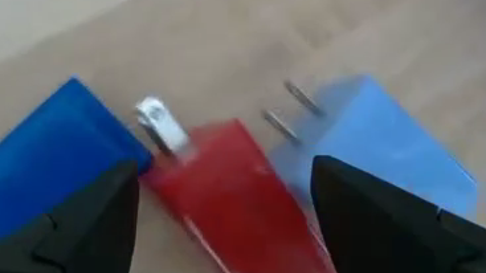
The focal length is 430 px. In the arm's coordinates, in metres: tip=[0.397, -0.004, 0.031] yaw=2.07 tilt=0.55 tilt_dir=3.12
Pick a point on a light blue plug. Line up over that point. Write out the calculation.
Light blue plug: at (379, 139)
Where the gripper would land: (222, 170)
Gap right in the picture ≈ 0.052 m
Gap up in the picture ≈ 0.008 m
Picture right, in the arm's axes = (cos(yaw), sin(yaw)) = (cos(2.07), sin(2.07)) = (-0.479, 0.878)
Picture up, in the arm's axes = (-sin(yaw), cos(yaw)) = (-0.878, -0.479)
Move = gap right × picture right + gap up × picture up = 0.052 × (-0.479, 0.878) + 0.008 × (-0.878, -0.479) = (-0.032, 0.042) m
Goal = tip + move = (0.397, -0.004) + (-0.032, 0.042) = (0.365, 0.038) m
Distance to move = √((-0.032)² + 0.042²) = 0.053 m
Lined up to begin with (within 0.02 m)? 0.053 ≥ 0.02, so no
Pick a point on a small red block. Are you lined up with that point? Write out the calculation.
Small red block: at (235, 200)
Where the gripper would land: (222, 170)
Gap right in the picture ≈ 0.003 m
Gap up in the picture ≈ -0.009 m
Picture right, in the arm's axes = (cos(yaw), sin(yaw)) = (cos(2.07), sin(2.07)) = (-0.479, 0.878)
Picture up, in the arm's axes = (-sin(yaw), cos(yaw)) = (-0.878, -0.479)
Move = gap right × picture right + gap up × picture up = 0.003 × (-0.479, 0.878) + (-0.009) × (-0.878, -0.479) = (0.006, 0.007) m
Goal = tip + move = (0.397, -0.004) + (0.006, 0.007) = (0.403, 0.003) m
Distance to move = √(0.006² + 0.007²) = 0.009 m
Lined up (within 0.02 m)? 0.009 < 0.02, so yes
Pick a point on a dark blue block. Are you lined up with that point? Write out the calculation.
Dark blue block: at (15, 183)
Where the gripper would land: (222, 170)
Gap right in the picture ≈ -0.051 m
Gap up in the picture ≈ -0.004 m
Picture right, in the arm's axes = (cos(yaw), sin(yaw)) = (cos(2.07), sin(2.07)) = (-0.479, 0.878)
Picture up, in the arm's axes = (-sin(yaw), cos(yaw)) = (-0.878, -0.479)
Move = gap right × picture right + gap up × picture up = -0.051 × (-0.479, 0.878) + (-0.004) × (-0.878, -0.479) = (0.028, -0.043) m
Goal = tip + move = (0.397, -0.004) + (0.028, -0.043) = (0.425, -0.047) m
Distance to move = √(0.028² + (-0.043)²) = 0.051 m
Lined up (within 0.02 m)? 0.051 ≥ 0.02, so no
